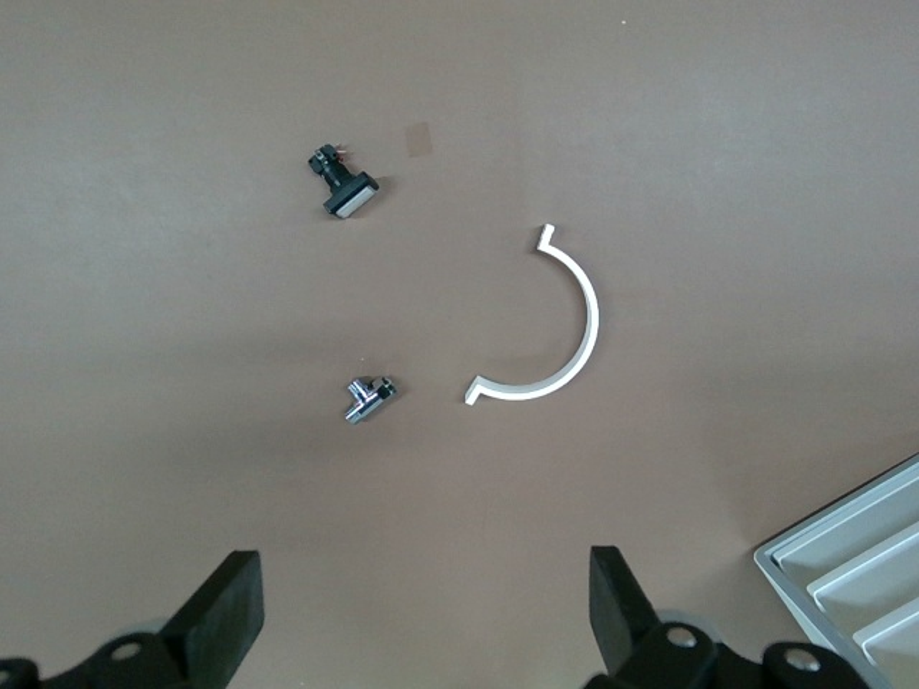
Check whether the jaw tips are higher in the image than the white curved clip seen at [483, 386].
no
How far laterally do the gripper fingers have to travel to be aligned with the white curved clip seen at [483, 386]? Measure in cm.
2.9 centimetres right
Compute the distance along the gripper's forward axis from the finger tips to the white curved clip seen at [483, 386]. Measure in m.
0.401 metres
